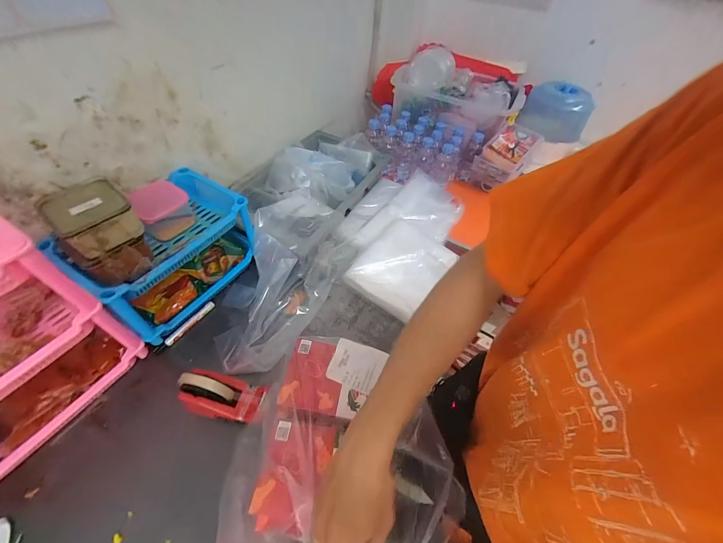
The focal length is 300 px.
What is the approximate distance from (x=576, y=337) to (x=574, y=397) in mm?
50

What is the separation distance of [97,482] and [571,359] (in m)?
0.689

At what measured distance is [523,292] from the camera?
332mm

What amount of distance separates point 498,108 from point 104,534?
135.7cm

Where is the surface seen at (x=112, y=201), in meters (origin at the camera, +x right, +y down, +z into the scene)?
(-0.410, -0.115, 0.501)

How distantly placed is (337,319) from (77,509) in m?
0.513

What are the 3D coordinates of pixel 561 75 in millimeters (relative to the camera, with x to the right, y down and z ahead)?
(760, -744, 1152)

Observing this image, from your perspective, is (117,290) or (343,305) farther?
(343,305)

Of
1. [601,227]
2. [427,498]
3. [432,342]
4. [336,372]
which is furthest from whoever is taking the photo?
[336,372]

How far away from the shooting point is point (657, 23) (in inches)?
40.79

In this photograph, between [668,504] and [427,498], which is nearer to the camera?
[668,504]

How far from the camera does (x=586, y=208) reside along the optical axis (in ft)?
0.828

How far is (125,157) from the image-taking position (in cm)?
58.5

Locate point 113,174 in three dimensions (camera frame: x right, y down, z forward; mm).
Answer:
(-477, -186, 584)

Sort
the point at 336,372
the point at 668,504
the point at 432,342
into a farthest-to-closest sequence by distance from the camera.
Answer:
the point at 336,372 > the point at 432,342 > the point at 668,504

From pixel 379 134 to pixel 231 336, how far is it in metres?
0.791

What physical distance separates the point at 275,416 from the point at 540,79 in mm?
1436

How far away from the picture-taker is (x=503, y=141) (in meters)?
1.020

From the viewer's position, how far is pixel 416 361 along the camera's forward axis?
1.088 feet

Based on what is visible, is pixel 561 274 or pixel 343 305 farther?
pixel 343 305

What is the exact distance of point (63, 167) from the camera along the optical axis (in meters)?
0.518

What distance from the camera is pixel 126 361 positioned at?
56.0cm

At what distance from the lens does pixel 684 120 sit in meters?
0.196
